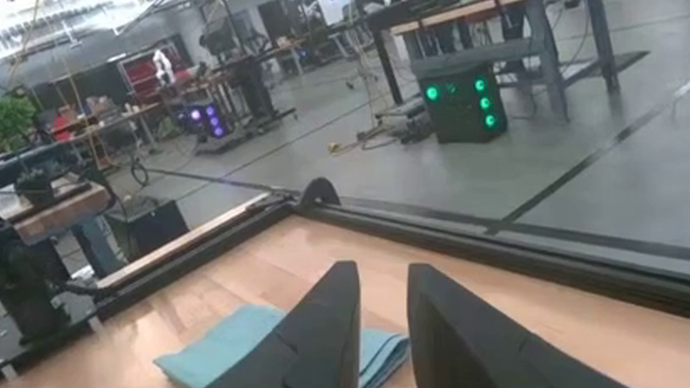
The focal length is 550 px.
**Question:** Required end-effector translation to the teal cloth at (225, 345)?
A: left 115 millimetres, up 250 millimetres, forward 333 millimetres
B: right 115 millimetres, down 250 millimetres, forward 333 millimetres
C: left 115 millimetres, down 250 millimetres, forward 333 millimetres
D: right 115 millimetres, up 250 millimetres, forward 333 millimetres
**Answer:** C

